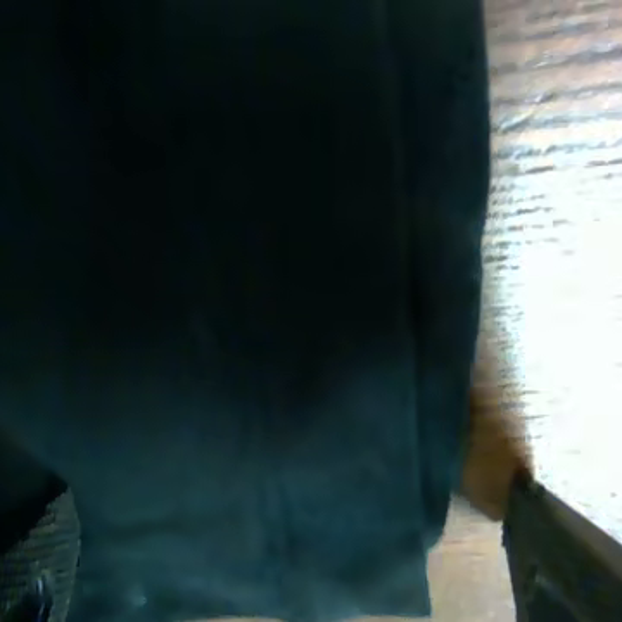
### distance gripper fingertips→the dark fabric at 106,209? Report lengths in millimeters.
59 mm from the fingertips.

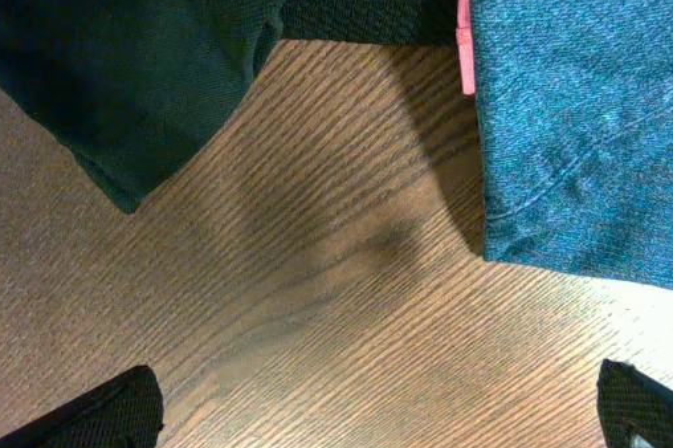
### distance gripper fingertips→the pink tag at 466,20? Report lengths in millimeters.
94 mm from the fingertips.

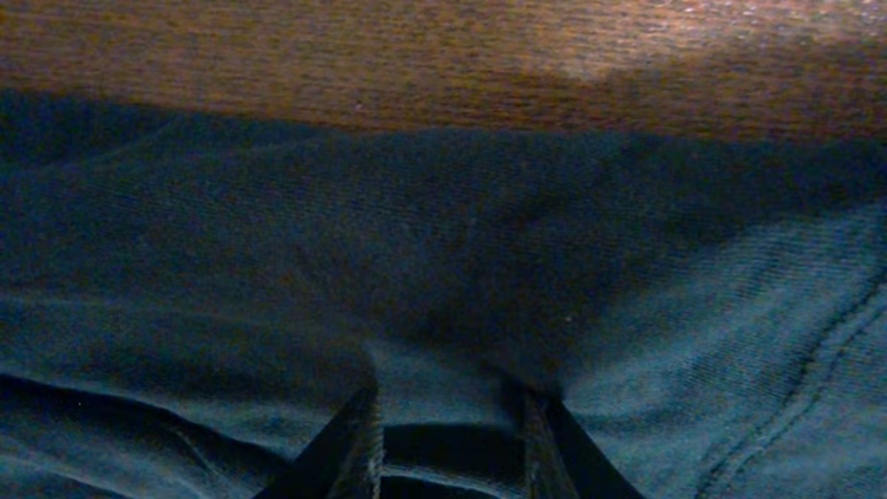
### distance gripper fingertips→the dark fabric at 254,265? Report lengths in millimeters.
48 mm from the fingertips.

